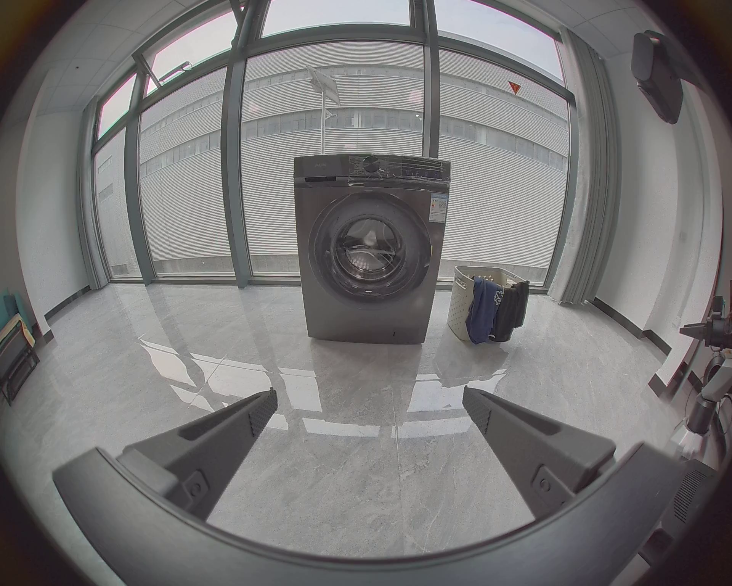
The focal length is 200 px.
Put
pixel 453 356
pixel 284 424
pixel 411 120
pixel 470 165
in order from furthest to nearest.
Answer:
pixel 470 165 > pixel 411 120 > pixel 453 356 > pixel 284 424

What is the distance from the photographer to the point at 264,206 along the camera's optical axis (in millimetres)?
1397

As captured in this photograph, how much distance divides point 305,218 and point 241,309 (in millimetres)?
893

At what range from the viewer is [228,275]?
1.627 meters

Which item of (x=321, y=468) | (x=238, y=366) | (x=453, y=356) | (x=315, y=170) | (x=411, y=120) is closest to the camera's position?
(x=321, y=468)

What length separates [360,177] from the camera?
0.647 m

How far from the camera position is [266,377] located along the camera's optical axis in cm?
74.9

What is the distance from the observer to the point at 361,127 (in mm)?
1143

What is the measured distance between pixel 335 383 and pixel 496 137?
200.4cm

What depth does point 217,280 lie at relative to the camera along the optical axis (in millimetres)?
1594

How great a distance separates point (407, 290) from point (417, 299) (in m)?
0.063

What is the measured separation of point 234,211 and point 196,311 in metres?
0.808

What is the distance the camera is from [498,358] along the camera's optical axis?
86.6 cm

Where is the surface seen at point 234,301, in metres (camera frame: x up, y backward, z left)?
(-0.065, -1.333, 0.988)

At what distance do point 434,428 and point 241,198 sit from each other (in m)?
1.910

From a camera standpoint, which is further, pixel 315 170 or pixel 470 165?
pixel 470 165

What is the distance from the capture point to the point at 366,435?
0.557 metres

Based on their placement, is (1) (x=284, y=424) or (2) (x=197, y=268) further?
(2) (x=197, y=268)

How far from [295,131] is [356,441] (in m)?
1.824

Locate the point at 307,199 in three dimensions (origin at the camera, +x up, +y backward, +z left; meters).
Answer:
(0.353, -0.694, 0.219)

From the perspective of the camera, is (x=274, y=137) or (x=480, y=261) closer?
(x=274, y=137)

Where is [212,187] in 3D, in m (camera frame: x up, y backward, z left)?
(0.886, -1.284, 1.284)

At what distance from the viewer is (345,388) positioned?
73.0 centimetres
